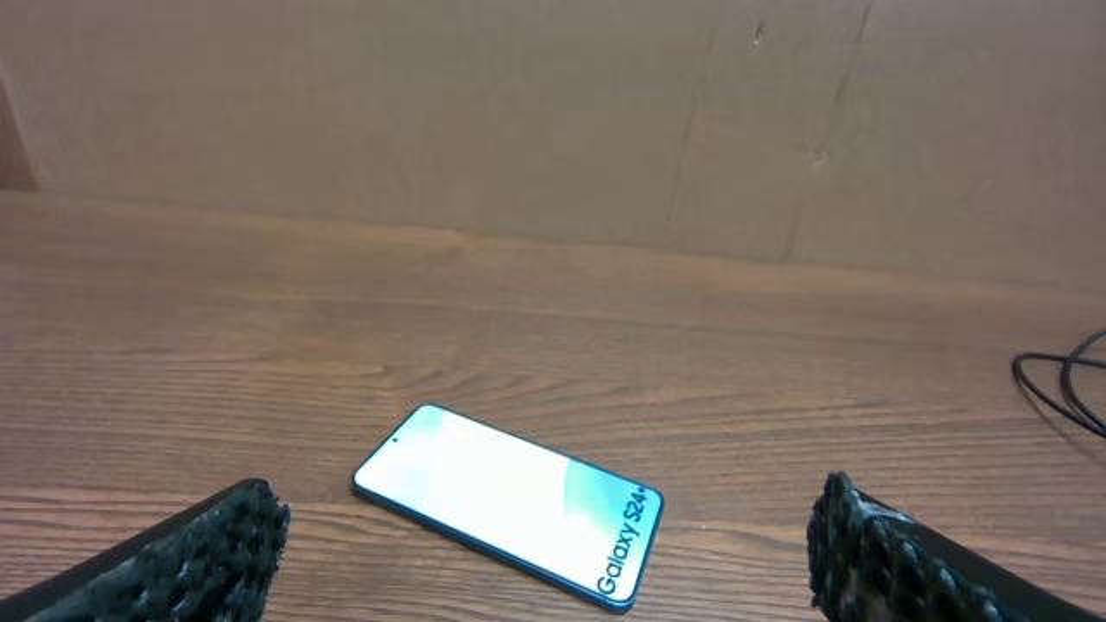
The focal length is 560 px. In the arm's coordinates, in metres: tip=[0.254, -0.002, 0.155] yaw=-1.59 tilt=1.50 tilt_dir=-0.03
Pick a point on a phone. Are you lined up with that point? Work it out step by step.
Phone: pixel (538, 553)
Spot straight below the gripper: below the image
Offset right in the image: about 0.013 m
Offset up in the image: about 0.110 m
Image right, in the arm's axes = (cos(yaw), sin(yaw)) = (cos(-1.59), sin(-1.59)) = (-0.019, -1.000)
Image up, in the arm's axes = (-sin(yaw), cos(yaw)) = (1.000, -0.019)
Move = offset right * image right + offset up * image up = 0.013 * (-0.019, -1.000) + 0.110 * (1.000, -0.019) = (0.110, -0.015) m
New position = tip + move = (0.254, -0.002) + (0.110, -0.015) = (0.364, -0.017) m
Distance to move = sqrt(0.110^2 + (-0.015)^2) = 0.111 m
Lined up (within 0.02 m)? 0.111 >= 0.02, so no
